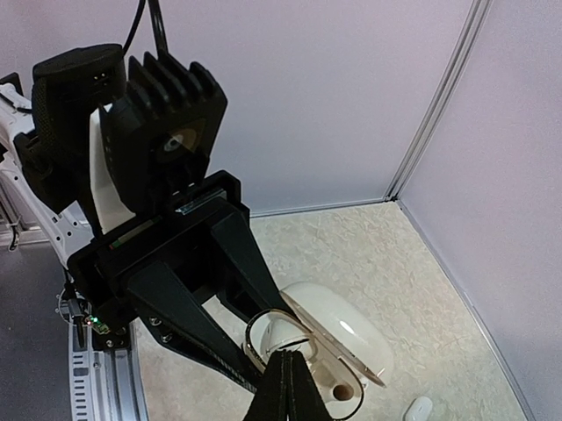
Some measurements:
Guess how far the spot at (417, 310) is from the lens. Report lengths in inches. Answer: 22.9 in
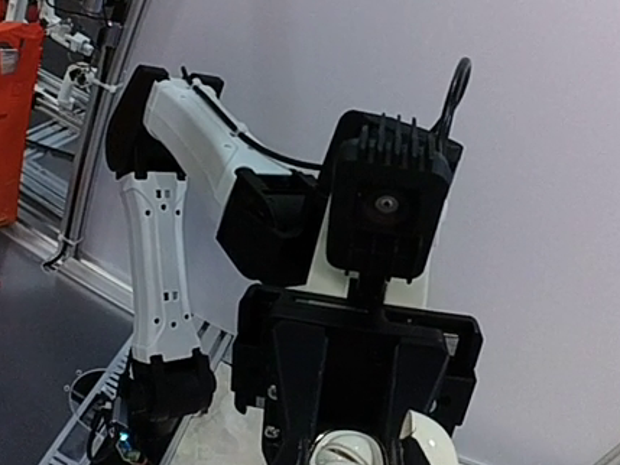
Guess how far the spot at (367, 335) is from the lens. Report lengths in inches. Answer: 7.0 in
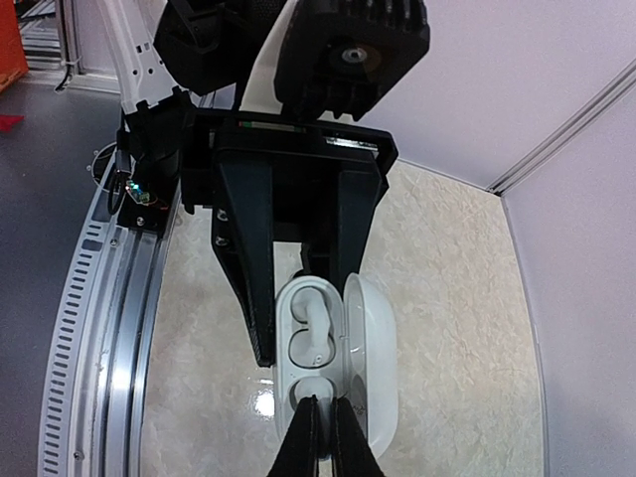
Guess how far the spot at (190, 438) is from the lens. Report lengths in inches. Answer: 12.8 in
